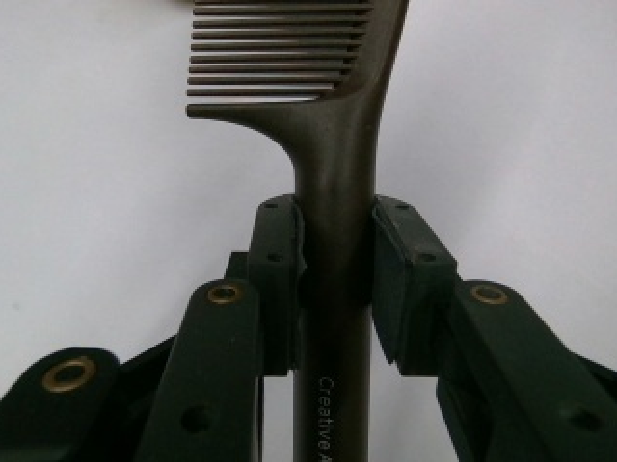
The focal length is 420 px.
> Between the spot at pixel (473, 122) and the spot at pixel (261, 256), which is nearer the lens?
spot at pixel (261, 256)
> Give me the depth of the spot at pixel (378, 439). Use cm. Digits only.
15.3
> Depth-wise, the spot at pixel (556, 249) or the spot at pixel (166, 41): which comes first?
spot at pixel (556, 249)
